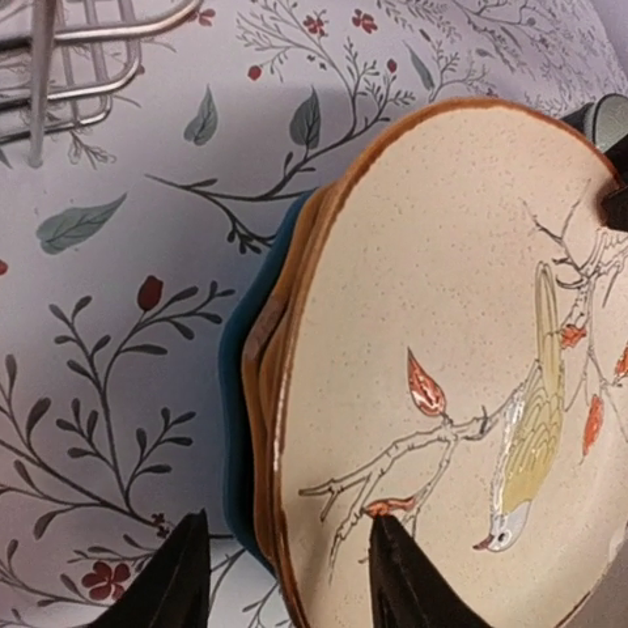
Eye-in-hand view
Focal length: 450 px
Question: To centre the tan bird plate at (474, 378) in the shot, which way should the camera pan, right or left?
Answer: right

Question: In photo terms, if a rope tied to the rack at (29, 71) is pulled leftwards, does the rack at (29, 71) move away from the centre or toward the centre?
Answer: away from the centre

